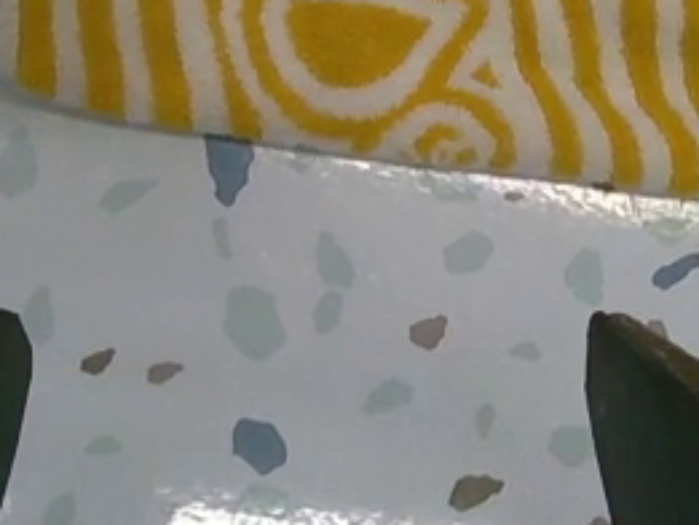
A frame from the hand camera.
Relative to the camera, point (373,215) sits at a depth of 27.7 centimetres.
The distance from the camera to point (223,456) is 27.2 centimetres.
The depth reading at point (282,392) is 27.4 centimetres.
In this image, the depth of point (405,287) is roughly 28.0 centimetres.
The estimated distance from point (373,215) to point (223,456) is 7.3 centimetres.
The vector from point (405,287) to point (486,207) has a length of 3.1 centimetres.
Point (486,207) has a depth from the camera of 28.4 centimetres.
